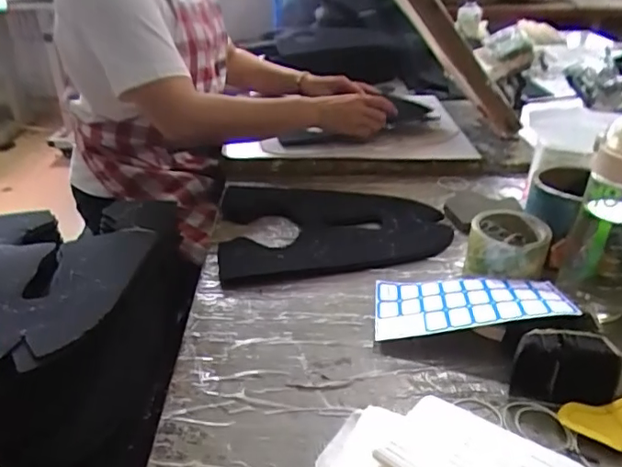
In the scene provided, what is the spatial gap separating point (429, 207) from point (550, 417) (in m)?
0.386

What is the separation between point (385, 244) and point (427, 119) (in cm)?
40.0

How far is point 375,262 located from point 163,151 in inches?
18.49

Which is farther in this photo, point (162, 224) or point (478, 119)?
point (478, 119)

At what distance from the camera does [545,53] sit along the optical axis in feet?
4.966

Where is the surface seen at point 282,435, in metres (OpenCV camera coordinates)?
(-0.025, 0.174, 0.472)

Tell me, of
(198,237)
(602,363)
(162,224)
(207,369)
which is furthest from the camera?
(198,237)

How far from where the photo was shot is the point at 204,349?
553mm

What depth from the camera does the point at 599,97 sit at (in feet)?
3.254

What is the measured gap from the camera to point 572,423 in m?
0.469

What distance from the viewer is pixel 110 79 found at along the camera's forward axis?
2.595 ft

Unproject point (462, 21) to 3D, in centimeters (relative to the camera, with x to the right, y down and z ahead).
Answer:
(45.6, -63.7, 164.7)

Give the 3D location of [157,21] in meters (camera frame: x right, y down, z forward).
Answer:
(-0.206, -0.284, 0.734)

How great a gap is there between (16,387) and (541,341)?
462 millimetres

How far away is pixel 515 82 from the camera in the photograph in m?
0.973

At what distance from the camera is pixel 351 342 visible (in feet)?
1.870

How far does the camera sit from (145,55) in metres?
0.770

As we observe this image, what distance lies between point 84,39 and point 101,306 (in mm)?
468

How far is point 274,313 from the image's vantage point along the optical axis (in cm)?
61.4

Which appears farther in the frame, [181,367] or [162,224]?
[162,224]

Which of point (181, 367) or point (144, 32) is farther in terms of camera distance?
point (144, 32)

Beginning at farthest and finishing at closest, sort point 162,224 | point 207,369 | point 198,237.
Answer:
point 198,237 > point 162,224 > point 207,369

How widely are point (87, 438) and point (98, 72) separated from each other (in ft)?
1.758
